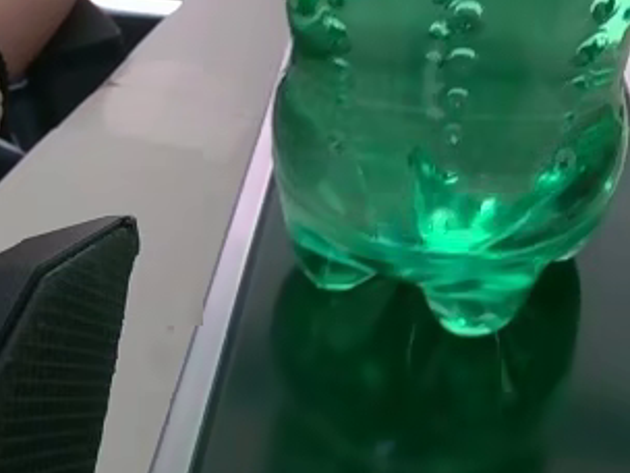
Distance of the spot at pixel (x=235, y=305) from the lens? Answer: 143 mm
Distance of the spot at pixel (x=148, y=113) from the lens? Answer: 326 mm
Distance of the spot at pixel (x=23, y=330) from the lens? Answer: 71 mm
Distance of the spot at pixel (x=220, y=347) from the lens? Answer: 137 mm
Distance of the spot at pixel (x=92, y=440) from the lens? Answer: 88 mm
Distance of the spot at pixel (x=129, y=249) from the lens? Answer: 100 mm
